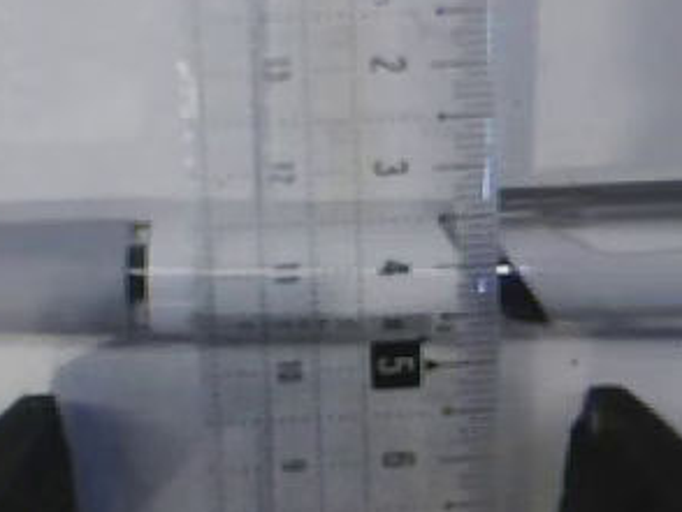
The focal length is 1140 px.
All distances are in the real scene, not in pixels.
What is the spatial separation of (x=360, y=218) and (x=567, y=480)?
0.035m

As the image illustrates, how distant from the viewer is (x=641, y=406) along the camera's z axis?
0.114 m

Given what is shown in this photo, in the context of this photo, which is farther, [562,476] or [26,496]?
[562,476]

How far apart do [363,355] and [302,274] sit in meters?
0.011

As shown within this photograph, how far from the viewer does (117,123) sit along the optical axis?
0.393 feet

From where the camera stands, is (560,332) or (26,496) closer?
(26,496)

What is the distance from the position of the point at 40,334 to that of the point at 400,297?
0.037 m

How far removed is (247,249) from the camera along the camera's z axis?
115 millimetres

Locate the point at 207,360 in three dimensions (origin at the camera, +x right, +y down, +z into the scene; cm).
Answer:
(-1.4, 1.1, 11.9)

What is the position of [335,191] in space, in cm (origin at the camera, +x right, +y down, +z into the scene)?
(-0.1, -0.7, 11.7)

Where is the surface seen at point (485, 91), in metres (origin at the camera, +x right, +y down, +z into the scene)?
(0.015, -0.017, 0.117)

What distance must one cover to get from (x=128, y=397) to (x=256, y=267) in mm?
22

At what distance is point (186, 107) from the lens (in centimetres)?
12.0

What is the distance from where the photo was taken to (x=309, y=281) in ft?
0.375

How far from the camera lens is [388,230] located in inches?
4.53

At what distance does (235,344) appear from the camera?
0.117 metres

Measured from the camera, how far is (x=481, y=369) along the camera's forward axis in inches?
4.70

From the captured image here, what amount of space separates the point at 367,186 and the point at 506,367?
26mm

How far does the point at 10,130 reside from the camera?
11.9cm
